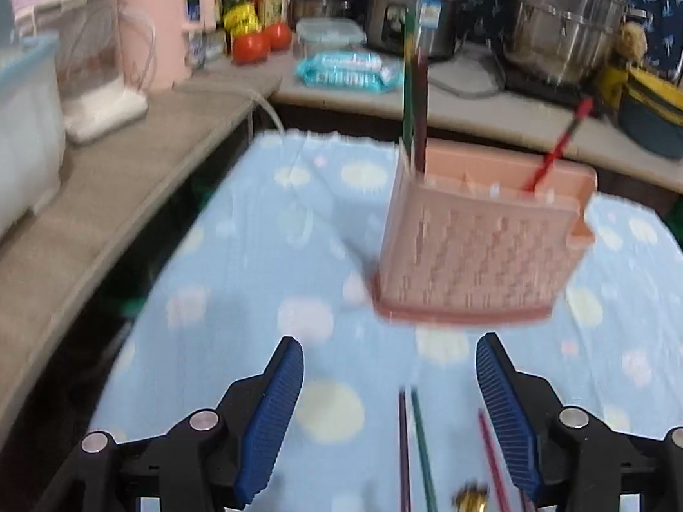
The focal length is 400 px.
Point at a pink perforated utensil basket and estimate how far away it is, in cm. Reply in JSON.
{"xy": [474, 248], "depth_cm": 30.2}
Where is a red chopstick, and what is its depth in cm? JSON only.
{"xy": [491, 458], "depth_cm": 26.6}
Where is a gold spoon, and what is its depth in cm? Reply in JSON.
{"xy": [470, 502], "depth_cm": 23.2}
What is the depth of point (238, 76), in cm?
64.8
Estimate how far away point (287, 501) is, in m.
0.221
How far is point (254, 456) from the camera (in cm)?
7.1
